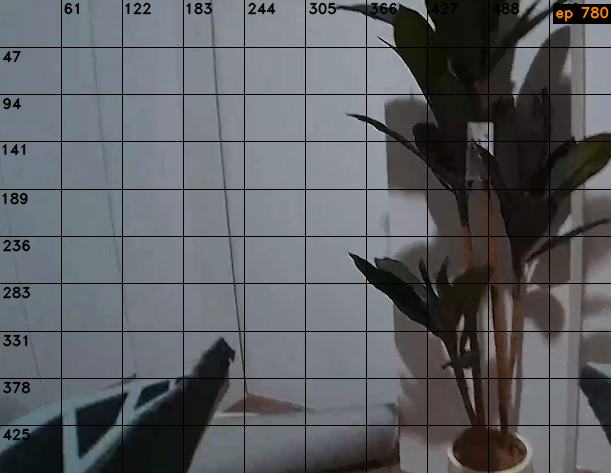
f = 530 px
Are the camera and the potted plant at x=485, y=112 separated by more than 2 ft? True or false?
true
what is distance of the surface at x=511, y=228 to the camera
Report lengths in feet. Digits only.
4
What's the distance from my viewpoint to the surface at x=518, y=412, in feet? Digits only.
4
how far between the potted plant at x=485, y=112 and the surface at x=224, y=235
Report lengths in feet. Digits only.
4
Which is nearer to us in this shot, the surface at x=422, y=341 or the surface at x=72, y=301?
surface at x=422, y=341
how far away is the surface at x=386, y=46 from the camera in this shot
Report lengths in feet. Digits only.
4
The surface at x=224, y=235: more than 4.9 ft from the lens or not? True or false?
true
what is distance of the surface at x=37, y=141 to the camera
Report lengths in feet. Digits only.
6
